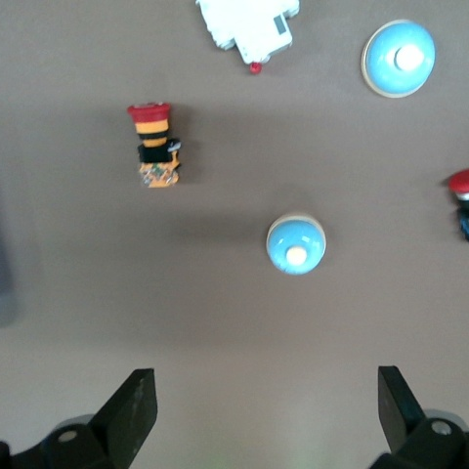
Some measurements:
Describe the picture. Two black gripper fingers reach over a grey surface holding two round blue objects with white centres, a white object with a red tip, a red-topped object with yellow and black bands, and a partly visible red and blue item.
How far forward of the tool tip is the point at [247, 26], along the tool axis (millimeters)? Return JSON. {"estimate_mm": 173}
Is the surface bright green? No, it's grey.
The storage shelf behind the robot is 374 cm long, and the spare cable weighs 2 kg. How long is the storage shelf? The storage shelf is 374 cm long.
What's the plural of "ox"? Oxen
